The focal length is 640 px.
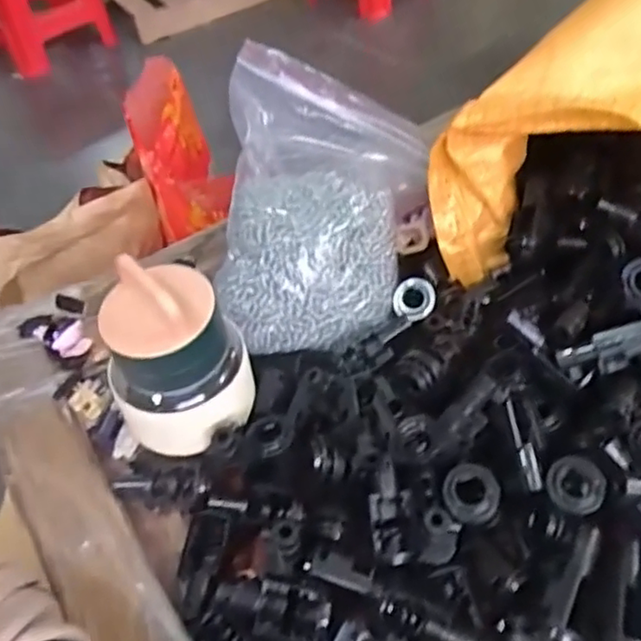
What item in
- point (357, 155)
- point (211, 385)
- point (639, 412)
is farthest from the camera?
point (357, 155)

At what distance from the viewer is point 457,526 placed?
1.023 ft

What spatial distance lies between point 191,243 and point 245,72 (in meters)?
0.136

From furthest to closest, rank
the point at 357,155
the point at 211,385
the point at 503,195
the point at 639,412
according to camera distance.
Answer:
the point at 357,155 > the point at 503,195 > the point at 211,385 > the point at 639,412

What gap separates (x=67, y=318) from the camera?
450mm

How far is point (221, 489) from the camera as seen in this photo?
383mm

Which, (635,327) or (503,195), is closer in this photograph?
(635,327)

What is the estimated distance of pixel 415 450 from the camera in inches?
12.54

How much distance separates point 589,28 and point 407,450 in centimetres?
27.2

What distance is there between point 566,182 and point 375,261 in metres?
0.128

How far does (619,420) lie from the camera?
319mm

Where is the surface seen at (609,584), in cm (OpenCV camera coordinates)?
(12.9, 11.7, 29.1)

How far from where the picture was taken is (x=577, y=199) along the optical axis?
384mm

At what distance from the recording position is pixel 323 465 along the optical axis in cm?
34.6

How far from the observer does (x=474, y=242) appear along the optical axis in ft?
1.377

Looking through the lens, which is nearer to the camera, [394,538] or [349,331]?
[394,538]

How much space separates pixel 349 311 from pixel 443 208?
0.096 metres

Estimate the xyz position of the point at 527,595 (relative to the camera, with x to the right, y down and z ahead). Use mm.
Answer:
(97, 129, 308)

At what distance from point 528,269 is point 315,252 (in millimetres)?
138

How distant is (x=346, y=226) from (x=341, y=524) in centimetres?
17.1

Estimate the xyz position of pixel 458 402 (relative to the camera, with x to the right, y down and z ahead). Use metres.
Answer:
(0.070, 0.041, 0.327)

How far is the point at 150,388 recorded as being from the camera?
0.342 meters
